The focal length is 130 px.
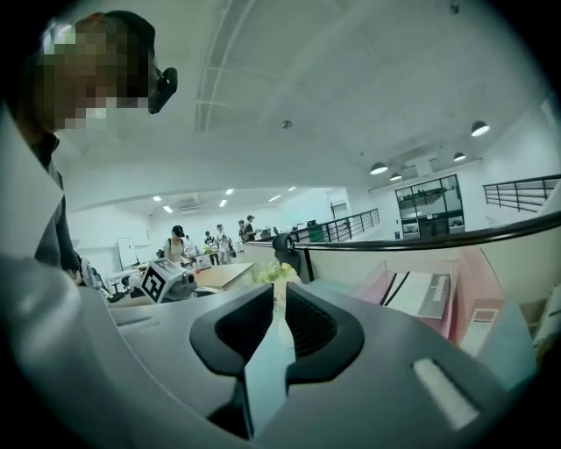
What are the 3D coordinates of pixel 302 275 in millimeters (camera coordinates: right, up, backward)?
(180, -478, -1063)

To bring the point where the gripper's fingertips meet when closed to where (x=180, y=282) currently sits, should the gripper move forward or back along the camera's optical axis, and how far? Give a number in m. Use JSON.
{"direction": "forward", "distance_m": 0.105}

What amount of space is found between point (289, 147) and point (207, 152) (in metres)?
1.960

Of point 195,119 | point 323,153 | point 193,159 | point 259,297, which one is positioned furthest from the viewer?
point 323,153

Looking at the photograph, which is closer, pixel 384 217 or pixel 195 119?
pixel 195 119

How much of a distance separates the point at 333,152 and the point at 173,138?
4277mm

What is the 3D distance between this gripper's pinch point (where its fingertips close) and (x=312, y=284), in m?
0.966

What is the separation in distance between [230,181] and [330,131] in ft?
9.375

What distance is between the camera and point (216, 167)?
2.407 metres

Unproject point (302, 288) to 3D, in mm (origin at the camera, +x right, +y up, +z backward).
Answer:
(15, -50, -88)

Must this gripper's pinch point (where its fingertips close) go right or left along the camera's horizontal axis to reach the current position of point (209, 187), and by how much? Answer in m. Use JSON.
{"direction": "left", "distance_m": 1.403}

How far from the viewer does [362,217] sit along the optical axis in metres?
5.238

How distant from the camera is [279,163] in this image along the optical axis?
3.103 metres

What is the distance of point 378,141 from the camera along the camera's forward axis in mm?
3331

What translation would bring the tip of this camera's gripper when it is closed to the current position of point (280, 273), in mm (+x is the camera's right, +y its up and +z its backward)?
(4, -143, -356)

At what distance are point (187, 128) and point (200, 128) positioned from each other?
257mm

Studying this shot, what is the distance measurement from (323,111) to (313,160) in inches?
53.87

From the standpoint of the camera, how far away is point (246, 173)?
9.035ft

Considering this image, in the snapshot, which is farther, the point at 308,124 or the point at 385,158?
the point at 385,158

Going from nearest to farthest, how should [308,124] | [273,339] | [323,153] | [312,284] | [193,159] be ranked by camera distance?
1. [273,339]
2. [312,284]
3. [193,159]
4. [308,124]
5. [323,153]

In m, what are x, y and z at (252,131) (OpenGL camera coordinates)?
(-0.668, 1.978, -2.615)

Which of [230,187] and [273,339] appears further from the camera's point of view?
[230,187]

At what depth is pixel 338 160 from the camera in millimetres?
4068

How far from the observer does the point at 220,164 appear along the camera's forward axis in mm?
2437

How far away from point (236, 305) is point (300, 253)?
1.089 metres

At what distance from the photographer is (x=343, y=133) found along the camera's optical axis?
3.068 m

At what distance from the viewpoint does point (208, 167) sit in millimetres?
2317
